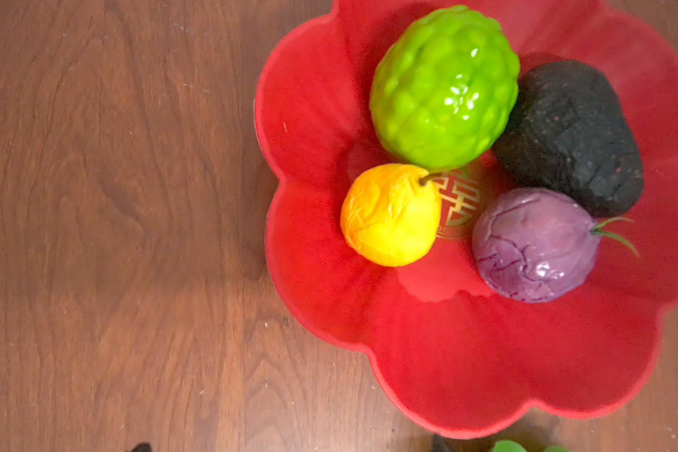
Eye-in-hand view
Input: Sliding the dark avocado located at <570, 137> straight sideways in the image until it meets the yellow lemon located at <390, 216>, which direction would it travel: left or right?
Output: Left
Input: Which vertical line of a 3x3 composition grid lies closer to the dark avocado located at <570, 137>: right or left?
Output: Right
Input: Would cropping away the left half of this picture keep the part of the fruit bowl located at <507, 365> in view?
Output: Yes
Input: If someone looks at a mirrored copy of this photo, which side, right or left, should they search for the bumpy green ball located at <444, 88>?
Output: Left
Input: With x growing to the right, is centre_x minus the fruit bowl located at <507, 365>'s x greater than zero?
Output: No
